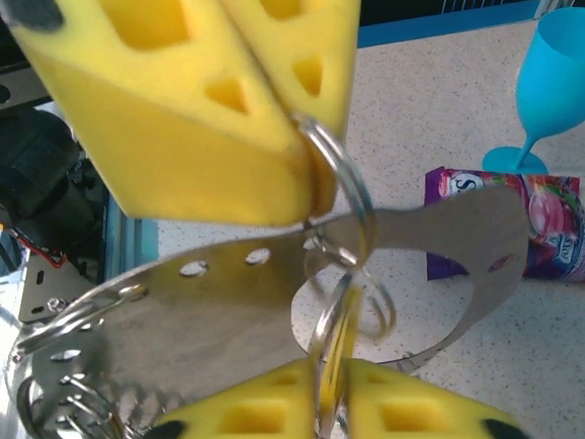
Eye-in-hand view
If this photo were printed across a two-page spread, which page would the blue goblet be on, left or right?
right
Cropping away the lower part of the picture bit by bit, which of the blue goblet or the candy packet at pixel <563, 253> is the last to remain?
the blue goblet
